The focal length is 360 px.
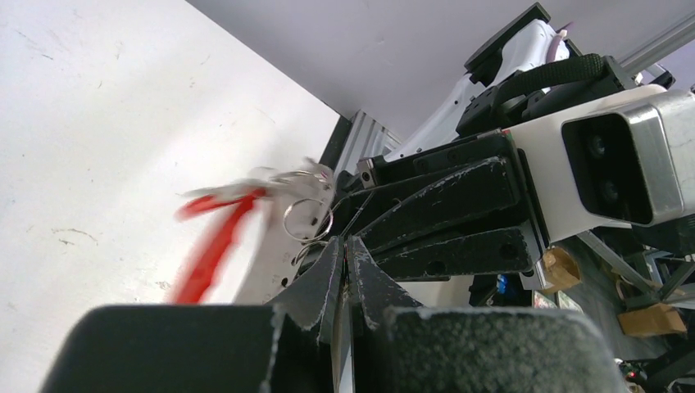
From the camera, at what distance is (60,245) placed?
400 mm

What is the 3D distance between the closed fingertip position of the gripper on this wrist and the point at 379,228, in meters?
0.022

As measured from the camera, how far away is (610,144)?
0.127 meters

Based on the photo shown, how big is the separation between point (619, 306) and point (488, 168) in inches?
171.81

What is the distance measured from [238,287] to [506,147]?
43.4 cm

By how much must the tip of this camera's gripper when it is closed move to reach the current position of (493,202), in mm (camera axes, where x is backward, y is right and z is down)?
(-3, 62, -17)

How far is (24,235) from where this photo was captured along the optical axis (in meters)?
0.385

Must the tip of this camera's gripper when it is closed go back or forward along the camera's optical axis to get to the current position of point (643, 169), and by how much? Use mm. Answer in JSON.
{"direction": "back", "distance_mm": 32}

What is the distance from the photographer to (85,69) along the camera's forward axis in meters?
0.507

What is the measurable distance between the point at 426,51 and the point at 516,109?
536 millimetres

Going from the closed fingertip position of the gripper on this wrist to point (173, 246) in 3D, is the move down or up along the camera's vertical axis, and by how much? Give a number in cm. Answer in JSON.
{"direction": "down", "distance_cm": 4.3}

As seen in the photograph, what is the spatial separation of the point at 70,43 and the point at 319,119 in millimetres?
421

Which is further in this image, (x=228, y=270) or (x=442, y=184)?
(x=228, y=270)

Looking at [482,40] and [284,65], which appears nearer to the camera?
[482,40]

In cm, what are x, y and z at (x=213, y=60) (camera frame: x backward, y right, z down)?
(-65.4, -25.7, -25.8)

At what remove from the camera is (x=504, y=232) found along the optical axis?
0.501ft

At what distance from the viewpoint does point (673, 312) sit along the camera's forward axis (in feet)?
10.299

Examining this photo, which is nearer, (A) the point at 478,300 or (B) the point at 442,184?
(B) the point at 442,184

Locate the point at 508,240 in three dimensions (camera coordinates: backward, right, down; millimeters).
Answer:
(-152, 67, 17)

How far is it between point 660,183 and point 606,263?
4.524m

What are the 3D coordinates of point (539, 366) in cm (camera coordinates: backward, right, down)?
(-3.0, 1.6, 1.4)

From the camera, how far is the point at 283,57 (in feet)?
2.523

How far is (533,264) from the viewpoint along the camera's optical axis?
0.152 metres

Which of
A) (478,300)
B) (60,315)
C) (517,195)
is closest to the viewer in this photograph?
(517,195)

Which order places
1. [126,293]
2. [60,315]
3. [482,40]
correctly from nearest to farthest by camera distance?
[60,315] < [126,293] < [482,40]

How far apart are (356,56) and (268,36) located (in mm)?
191

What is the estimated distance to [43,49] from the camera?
486mm
